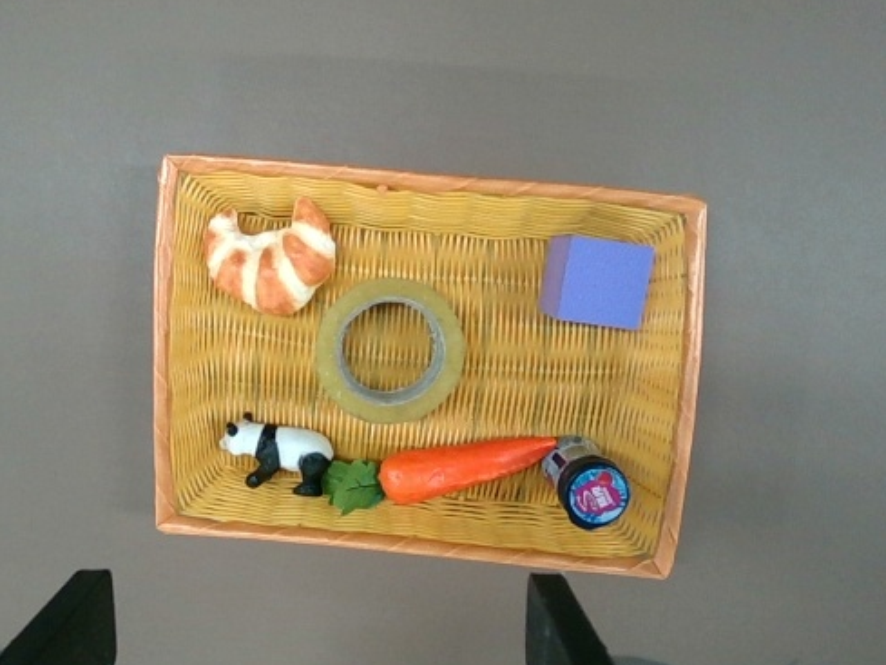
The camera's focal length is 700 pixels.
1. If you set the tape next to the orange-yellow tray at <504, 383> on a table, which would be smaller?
tape
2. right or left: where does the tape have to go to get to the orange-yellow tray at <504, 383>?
right
